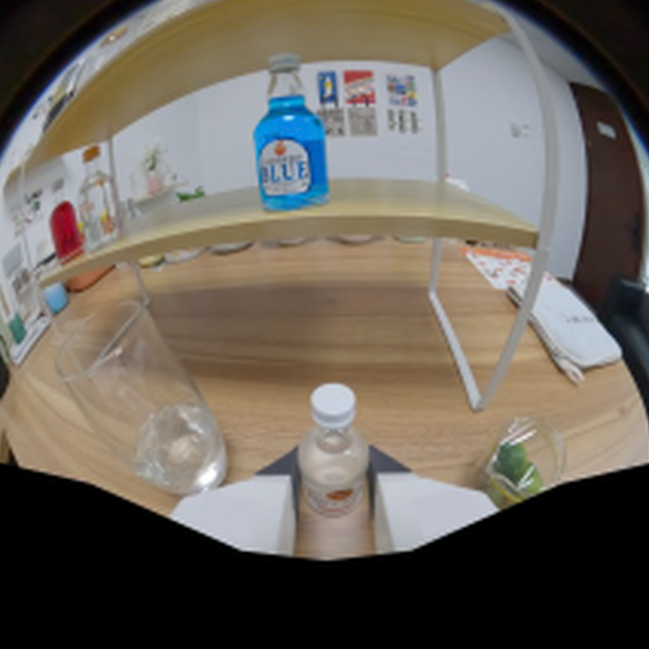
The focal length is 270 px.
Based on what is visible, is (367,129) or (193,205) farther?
(367,129)

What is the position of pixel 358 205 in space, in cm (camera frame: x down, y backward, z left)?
(-6.4, -13.4, -1.8)

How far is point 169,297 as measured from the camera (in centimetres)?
41.5

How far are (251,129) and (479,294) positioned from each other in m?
1.92

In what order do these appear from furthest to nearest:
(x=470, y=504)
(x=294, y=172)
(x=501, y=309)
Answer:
(x=501, y=309) > (x=294, y=172) > (x=470, y=504)

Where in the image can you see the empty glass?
[141,403]

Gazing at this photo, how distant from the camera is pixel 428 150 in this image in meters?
1.46

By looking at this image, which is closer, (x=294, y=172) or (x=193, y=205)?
(x=294, y=172)

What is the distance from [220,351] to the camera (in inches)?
11.28

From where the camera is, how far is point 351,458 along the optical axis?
10.8cm

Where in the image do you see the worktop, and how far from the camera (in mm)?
[312,336], 298 mm

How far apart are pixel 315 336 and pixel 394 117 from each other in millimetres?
1837

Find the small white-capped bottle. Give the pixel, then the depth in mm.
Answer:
[333, 464], 105 mm

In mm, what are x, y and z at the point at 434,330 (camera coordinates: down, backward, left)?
(7, -292, -127)

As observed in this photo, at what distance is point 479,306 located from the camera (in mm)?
327

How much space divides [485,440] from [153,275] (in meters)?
0.66

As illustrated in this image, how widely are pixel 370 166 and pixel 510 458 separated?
1902mm

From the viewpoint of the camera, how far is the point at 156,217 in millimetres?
217

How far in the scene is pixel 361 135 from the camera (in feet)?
4.80

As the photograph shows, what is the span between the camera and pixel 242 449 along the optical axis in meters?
0.19
